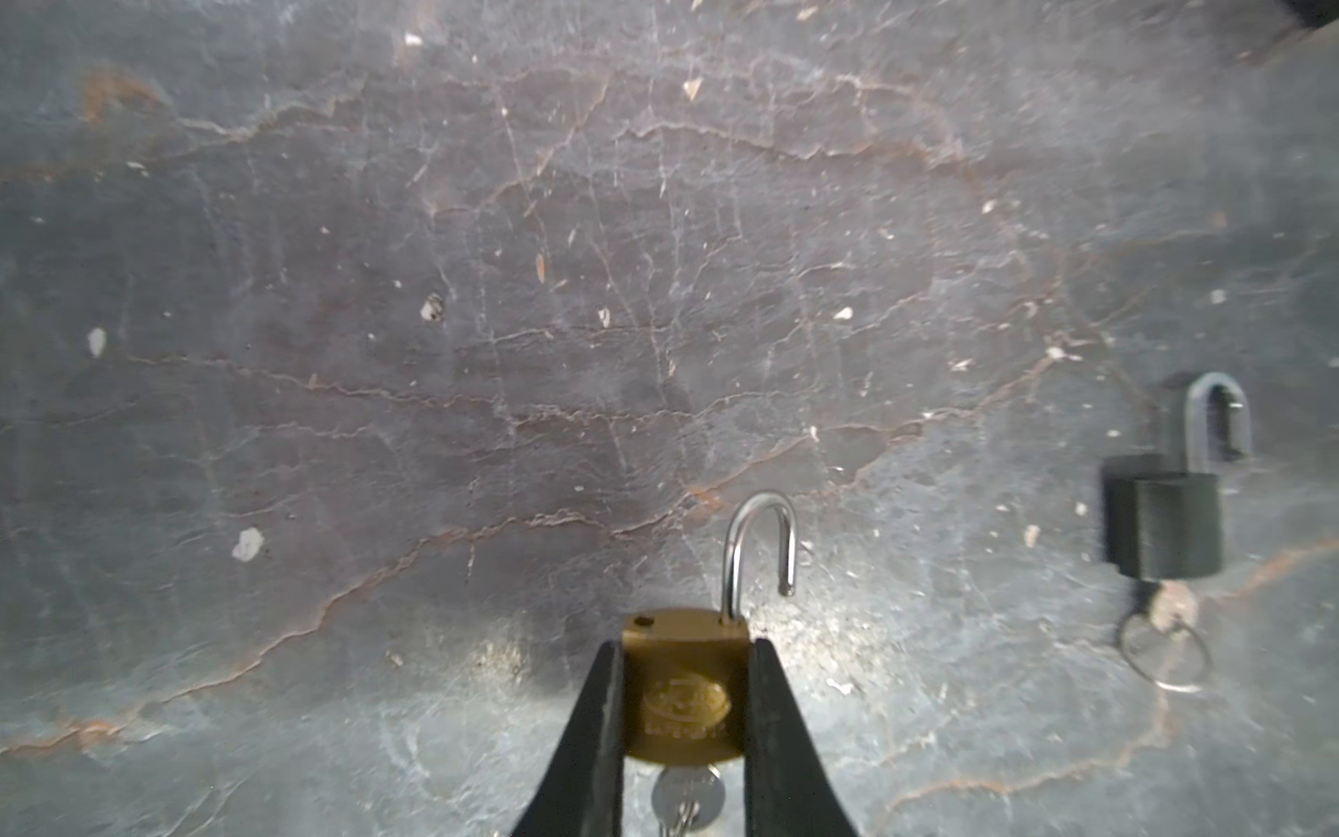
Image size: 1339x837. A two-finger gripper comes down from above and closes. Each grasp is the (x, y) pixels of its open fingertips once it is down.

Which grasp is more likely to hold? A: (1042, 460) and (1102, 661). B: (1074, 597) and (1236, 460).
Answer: B

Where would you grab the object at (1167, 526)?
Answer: [[1081, 525], [1225, 517]]

